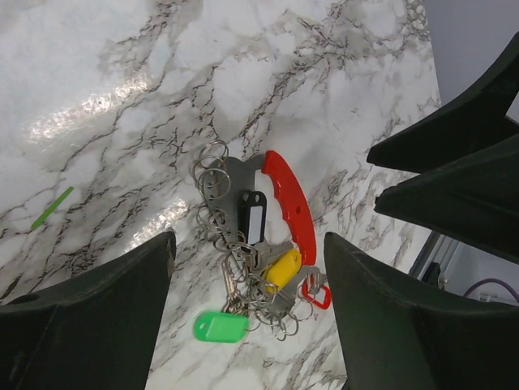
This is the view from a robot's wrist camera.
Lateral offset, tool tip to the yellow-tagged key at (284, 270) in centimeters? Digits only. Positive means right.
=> 2.5
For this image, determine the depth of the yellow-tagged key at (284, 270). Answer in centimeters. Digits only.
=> 26.7
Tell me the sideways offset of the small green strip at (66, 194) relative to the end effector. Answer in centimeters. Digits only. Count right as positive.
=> -9.7
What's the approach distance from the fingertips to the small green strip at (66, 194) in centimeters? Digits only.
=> 2.7
